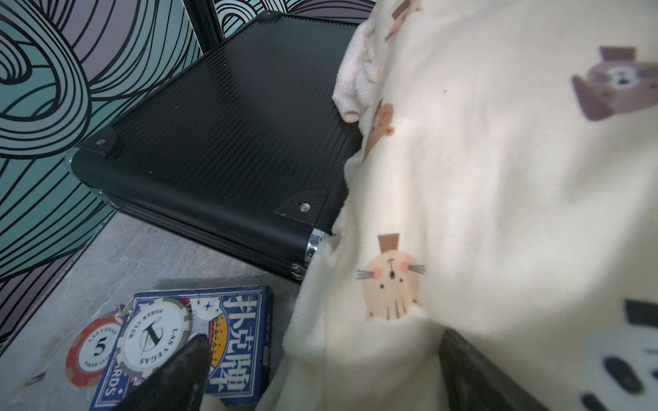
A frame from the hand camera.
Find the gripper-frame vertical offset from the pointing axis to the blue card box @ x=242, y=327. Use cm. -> down 3.8 centimetres
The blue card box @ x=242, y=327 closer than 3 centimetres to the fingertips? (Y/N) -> N
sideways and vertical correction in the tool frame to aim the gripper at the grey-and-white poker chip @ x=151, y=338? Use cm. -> left 10.5 centimetres / down 4.0 centimetres
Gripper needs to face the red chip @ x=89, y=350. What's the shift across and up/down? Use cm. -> left 15.7 centimetres / down 6.0 centimetres
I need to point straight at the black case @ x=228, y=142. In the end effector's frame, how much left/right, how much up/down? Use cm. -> left 7.3 centimetres / up 5.1 centimetres
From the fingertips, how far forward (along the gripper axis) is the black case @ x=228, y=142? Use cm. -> roughly 11.2 centimetres
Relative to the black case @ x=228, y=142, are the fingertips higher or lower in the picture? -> lower
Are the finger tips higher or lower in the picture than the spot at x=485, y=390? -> higher
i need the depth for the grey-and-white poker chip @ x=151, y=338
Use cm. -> roughly 13.8 centimetres
